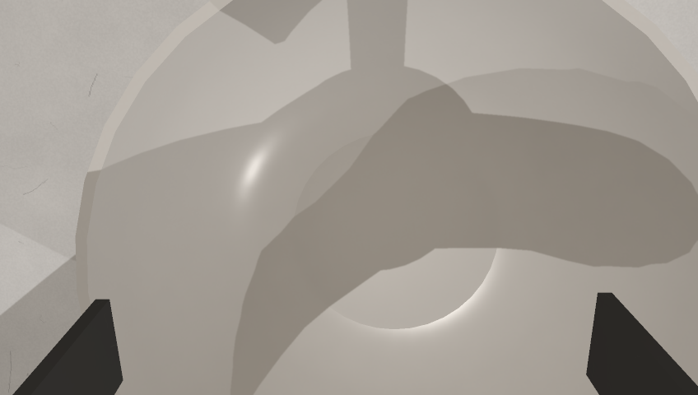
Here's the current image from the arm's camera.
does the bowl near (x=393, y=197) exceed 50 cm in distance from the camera no
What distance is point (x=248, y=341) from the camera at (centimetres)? ~19.5 cm
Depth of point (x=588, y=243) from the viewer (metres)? ~0.185 m
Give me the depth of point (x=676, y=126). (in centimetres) ~14.7 cm
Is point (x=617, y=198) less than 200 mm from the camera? yes
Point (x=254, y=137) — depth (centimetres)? ~18.2 cm
